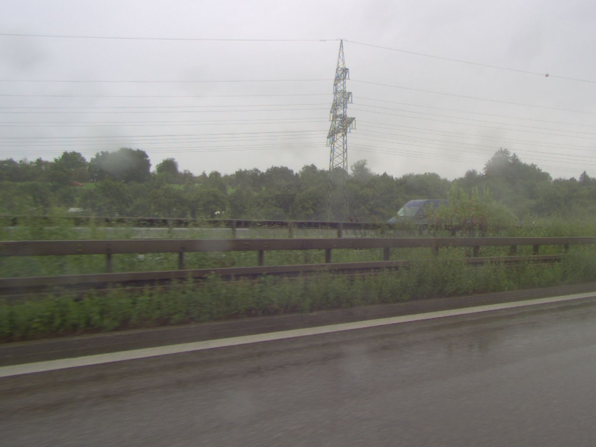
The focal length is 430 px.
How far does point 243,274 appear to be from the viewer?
6532mm

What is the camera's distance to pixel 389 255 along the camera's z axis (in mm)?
9041

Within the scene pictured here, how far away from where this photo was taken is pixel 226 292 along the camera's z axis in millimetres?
6269

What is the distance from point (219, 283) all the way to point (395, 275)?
3243 mm

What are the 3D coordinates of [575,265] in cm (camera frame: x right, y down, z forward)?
(688, 101, 1035)

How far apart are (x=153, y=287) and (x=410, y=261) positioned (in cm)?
456

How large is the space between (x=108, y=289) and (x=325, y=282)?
10.5ft

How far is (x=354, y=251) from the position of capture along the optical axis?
29.2ft

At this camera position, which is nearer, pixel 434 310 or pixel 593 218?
pixel 434 310

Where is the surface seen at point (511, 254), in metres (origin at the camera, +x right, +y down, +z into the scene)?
(4.91, 0.67, 9.65)

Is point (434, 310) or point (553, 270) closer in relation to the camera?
point (434, 310)

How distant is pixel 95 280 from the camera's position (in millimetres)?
5679

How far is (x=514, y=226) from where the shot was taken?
12.6 metres

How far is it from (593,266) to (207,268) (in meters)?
10.0

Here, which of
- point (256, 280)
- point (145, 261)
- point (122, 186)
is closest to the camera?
point (256, 280)

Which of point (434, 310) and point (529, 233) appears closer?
point (434, 310)

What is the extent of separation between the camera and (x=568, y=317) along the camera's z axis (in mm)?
10508

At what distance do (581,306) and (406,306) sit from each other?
5800mm

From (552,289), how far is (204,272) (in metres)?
8.24

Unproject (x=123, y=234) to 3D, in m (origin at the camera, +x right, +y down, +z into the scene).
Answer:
(-2.76, 0.16, 6.97)

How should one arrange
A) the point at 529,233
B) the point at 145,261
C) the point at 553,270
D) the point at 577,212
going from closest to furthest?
the point at 145,261 → the point at 553,270 → the point at 529,233 → the point at 577,212

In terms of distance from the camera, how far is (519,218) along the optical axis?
12953 mm

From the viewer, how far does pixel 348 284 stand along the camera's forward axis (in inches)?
285
